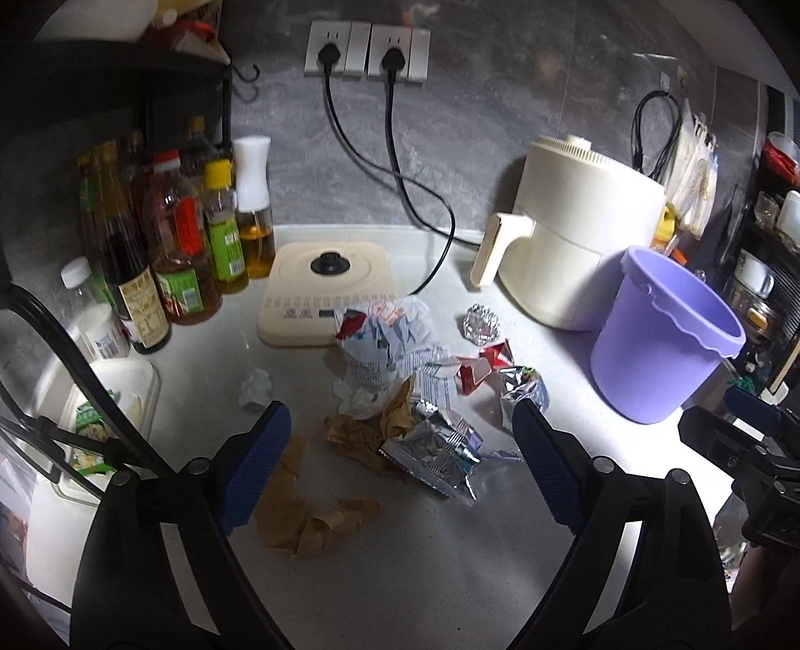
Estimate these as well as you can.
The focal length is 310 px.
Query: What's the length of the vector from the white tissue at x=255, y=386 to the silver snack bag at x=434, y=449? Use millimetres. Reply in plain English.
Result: It comes to 172 mm.
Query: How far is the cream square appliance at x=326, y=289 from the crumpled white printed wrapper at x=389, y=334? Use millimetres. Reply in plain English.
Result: I'd say 154 mm.
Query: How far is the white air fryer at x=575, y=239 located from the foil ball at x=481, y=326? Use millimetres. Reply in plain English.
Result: About 167 mm, straight-line.
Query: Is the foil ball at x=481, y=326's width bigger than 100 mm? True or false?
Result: false
